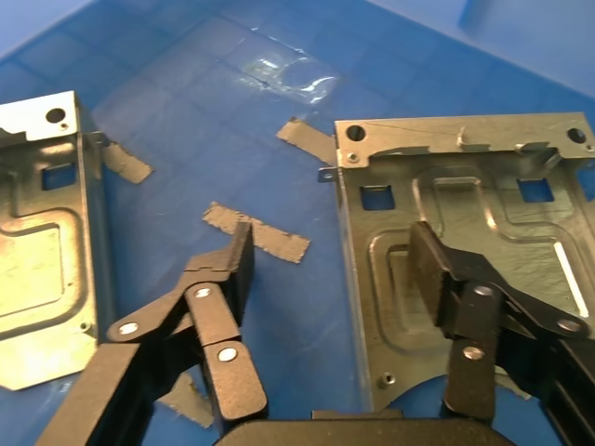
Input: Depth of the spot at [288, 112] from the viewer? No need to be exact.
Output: 21 centimeters
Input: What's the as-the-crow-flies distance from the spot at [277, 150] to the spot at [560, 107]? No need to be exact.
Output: 16 centimeters
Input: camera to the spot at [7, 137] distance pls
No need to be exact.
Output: 17 centimeters
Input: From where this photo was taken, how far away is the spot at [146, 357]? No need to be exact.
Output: 10 centimeters
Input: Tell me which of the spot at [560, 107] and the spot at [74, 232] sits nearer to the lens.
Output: the spot at [74, 232]
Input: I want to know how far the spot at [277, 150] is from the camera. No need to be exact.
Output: 20 centimeters
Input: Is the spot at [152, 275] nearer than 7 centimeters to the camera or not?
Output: nope
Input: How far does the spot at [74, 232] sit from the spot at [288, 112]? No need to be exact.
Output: 11 centimeters
